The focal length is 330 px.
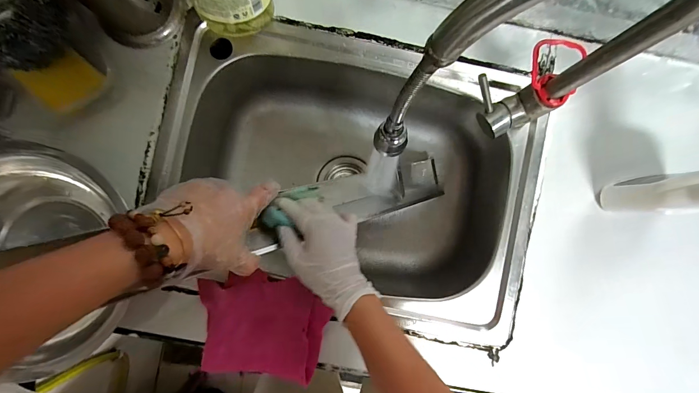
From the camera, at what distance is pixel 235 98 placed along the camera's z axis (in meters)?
0.546

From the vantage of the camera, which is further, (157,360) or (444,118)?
(157,360)

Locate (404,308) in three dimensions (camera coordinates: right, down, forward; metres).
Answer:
(0.091, 0.184, 0.542)

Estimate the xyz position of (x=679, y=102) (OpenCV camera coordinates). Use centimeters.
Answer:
(50.2, -14.3, 49.2)

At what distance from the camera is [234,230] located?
34.1 cm

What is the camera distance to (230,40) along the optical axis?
1.509ft

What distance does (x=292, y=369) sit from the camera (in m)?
0.440

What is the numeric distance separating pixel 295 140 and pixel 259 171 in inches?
3.47

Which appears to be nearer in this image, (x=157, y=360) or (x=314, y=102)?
(x=314, y=102)

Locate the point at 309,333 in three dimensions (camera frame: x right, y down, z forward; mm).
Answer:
(-54, 187, 450)

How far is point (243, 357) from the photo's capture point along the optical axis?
0.439 metres

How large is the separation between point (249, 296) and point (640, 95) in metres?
0.684

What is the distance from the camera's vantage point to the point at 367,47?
46.6cm

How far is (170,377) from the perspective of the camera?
112.0cm

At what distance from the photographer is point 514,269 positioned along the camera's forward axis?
1.512 ft

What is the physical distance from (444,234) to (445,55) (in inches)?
16.14

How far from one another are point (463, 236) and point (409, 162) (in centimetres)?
16.1

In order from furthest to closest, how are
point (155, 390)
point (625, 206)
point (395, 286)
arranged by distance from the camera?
1. point (155, 390)
2. point (395, 286)
3. point (625, 206)

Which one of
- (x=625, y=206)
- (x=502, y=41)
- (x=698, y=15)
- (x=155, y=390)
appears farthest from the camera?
(x=155, y=390)

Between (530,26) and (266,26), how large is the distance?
379 millimetres

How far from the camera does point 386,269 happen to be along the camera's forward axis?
59.9cm

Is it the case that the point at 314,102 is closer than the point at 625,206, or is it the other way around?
the point at 625,206
